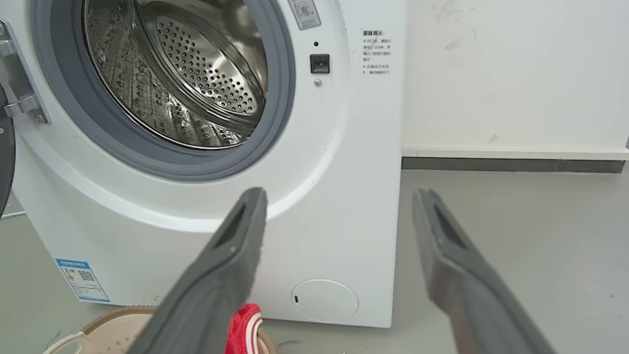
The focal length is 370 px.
In the comparison between the surface at (347, 353) and the surface at (258, 169), the closer to the camera is the surface at (258, 169).
In the comparison between the surface at (65, 218) and the surface at (216, 95), the closer to the camera is the surface at (65, 218).
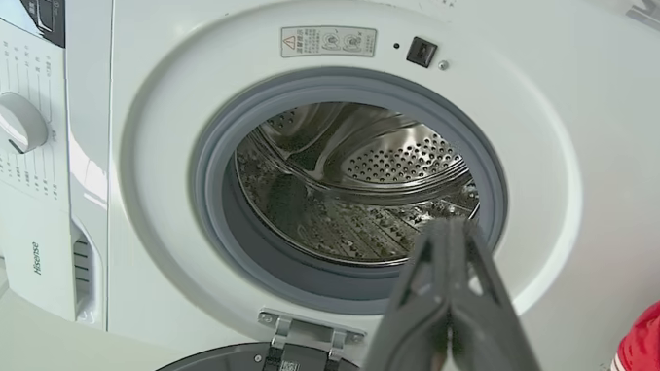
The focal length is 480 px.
In the comparison between the surface at (309, 288) and the surface at (516, 252), the closer to the camera is the surface at (516, 252).
In the comparison between the surface at (557, 308) and the surface at (646, 153), the closer to the camera is the surface at (646, 153).
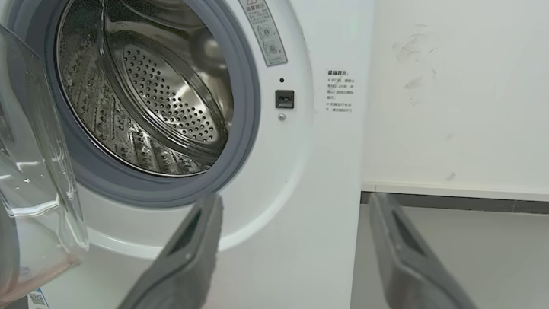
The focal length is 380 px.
In the comparison between the surface at (346, 8) and the surface at (331, 187), the closer to the camera is the surface at (346, 8).
In the comparison between the surface at (83, 272) and the surface at (281, 78), the closer to the camera is the surface at (281, 78).
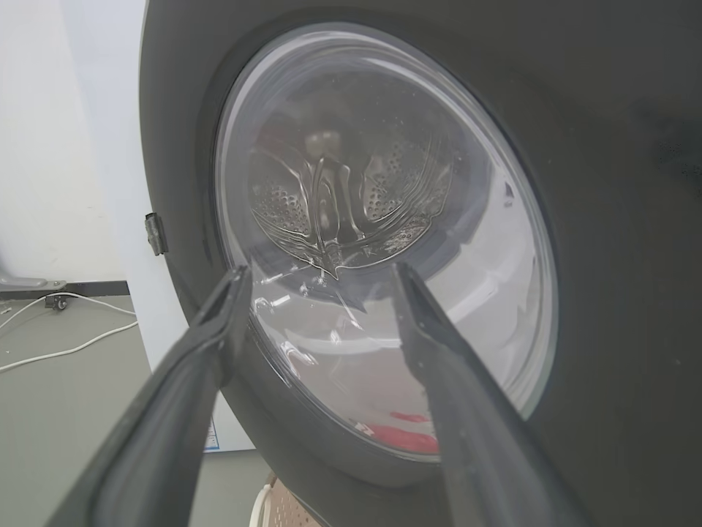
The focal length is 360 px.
In the comparison between the surface at (116, 378) and the surface at (34, 425), the closer to the camera is the surface at (34, 425).
In the comparison between the surface at (53, 268) and the surface at (59, 397), the closer to the camera is the surface at (59, 397).
